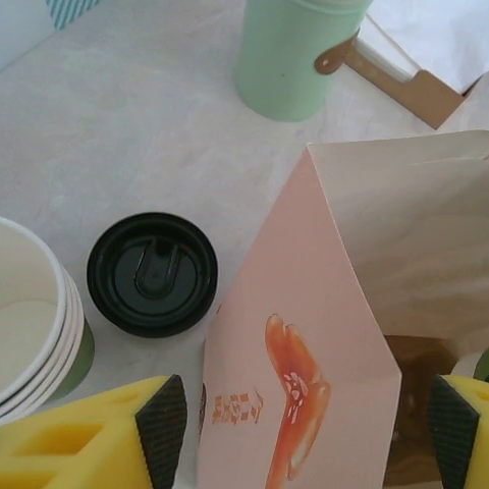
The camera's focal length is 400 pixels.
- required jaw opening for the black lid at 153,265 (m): 0.09
